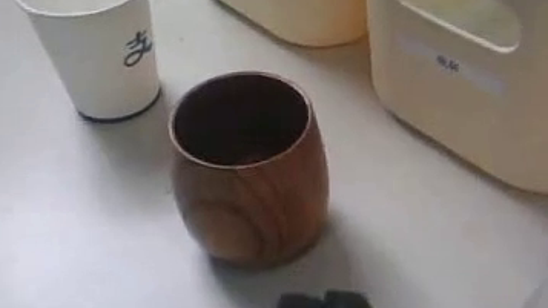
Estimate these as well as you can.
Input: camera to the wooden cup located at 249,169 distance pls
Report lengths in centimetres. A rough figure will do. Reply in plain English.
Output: From the lens, the wooden cup located at 249,169 is about 32 centimetres away.
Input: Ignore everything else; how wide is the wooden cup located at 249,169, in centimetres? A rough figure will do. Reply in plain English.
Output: The breadth of the wooden cup located at 249,169 is about 7 centimetres.
